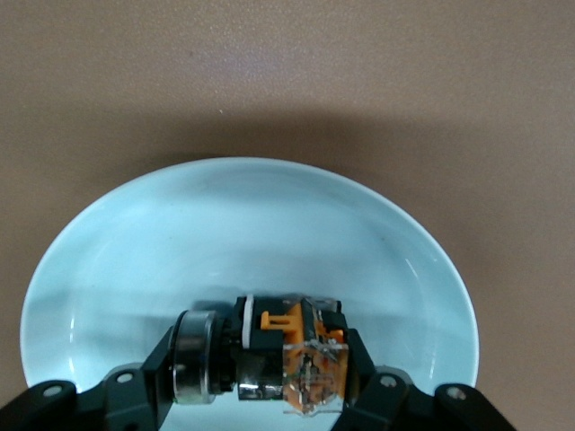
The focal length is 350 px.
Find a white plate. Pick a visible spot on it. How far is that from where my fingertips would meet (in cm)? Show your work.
Where the fingertips would meet: at (266, 343), depth ~ 16.4 cm
White plate: at (196, 233), depth ~ 13.8 cm
Ahead = object depth - fingertip depth = 13.8 - 16.4 = -2.6 cm
Right of the fingertips ~ -2.6 cm
Down from the fingertips ~ -5.3 cm
Total distance = sqrt(ahead**2 + right**2 + down**2) = sqrt((-2.6)**2 + (-2.6)**2 + (-5.3)**2) = 6.5 cm
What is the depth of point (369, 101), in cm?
12.5
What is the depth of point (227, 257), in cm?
14.1
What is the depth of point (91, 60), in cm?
12.1
